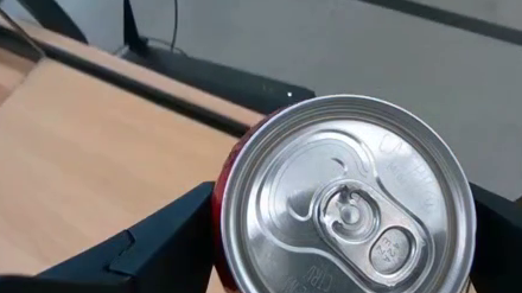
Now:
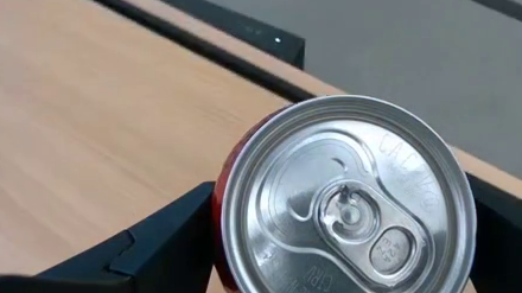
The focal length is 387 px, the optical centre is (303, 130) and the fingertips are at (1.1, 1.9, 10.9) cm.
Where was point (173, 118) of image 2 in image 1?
[192, 180]
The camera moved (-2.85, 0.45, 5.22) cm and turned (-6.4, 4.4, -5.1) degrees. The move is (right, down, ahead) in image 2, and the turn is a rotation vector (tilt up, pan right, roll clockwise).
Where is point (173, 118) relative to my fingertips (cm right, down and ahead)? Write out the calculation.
Match in image 1: (192, 180)
Lens distortion: small
With the camera's turn undone = (192, 180) rotated by (6.4, -4.4, 5.1) degrees = (158, 126)
Shift in x = 158 - 173 = -15 px
Pixels from centre = 158 - 303 = -145 px
Depth = (focal length × move right - pixels from centre × move ahead) / shift = (387 × (-2.85) - (-145) × 5.22) / (-15) = (-1102.95 - (-756.9)) / (-15) = -346.05 / (-15) = 23.1 cm
Right of the camera = (x - centre x) × depth / focal length = (173 - 303) × 23.1 / 387 = -7.8 cm
Down from the camera = (y - centre y) × depth / focal length = (118 - 130) × 23.1 / 387 = -0.7 cm
From the fingertips = (right, down, depth) - fingertips = (-7.8, -0.7, 23.1) - (1.1, 1.9, 10.9) = (-8.9, -2.6, 12.2) cm
Between the fingers? no
